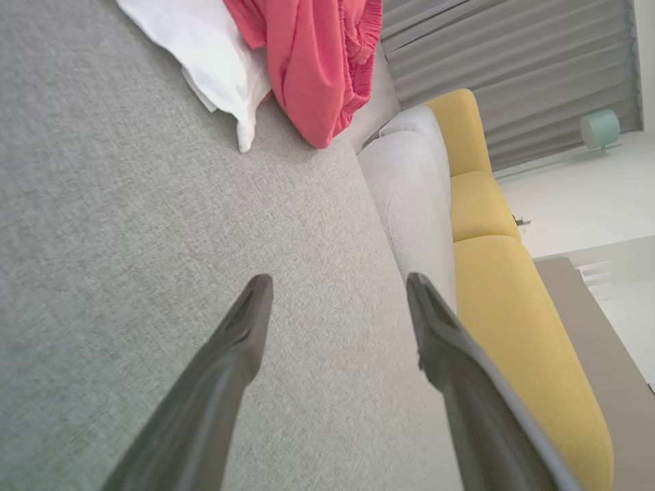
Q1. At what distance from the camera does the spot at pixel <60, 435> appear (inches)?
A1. ~3.9 in

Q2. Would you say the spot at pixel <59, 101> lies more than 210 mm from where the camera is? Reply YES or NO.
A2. NO

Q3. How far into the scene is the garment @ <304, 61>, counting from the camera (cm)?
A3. ~19.6 cm

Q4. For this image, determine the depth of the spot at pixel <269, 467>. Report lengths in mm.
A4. ~159 mm

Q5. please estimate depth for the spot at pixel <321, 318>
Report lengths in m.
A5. ~0.223 m

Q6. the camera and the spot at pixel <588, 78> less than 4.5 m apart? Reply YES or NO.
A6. YES

